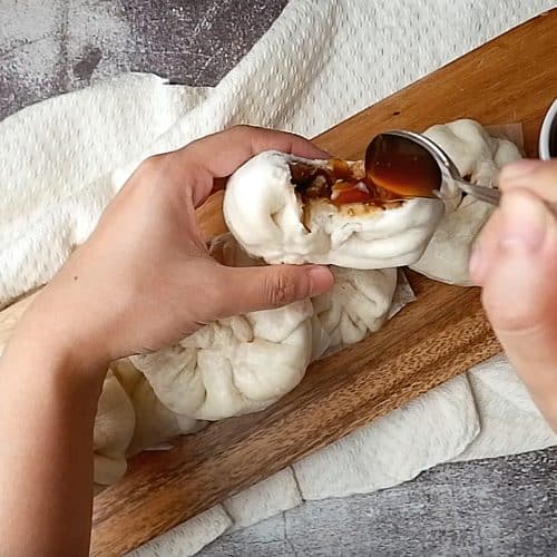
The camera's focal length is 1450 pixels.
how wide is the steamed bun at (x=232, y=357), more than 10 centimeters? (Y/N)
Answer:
N
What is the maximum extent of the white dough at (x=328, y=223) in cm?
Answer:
8.8
